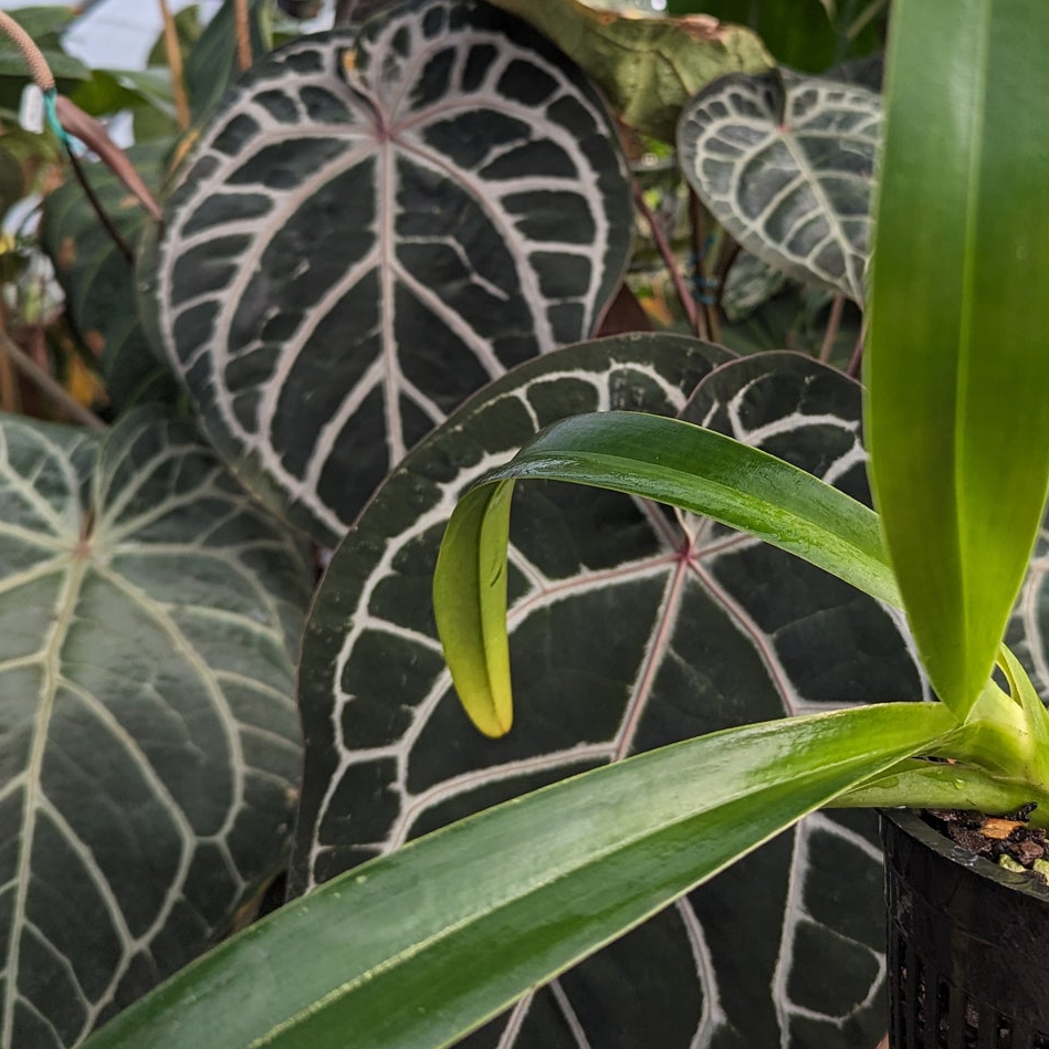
1. The heart-shaped anthurium leaf at x=598, y=692 or the wooden stake at x=167, y=28: which one is nearer the camera?
heart-shaped anthurium leaf
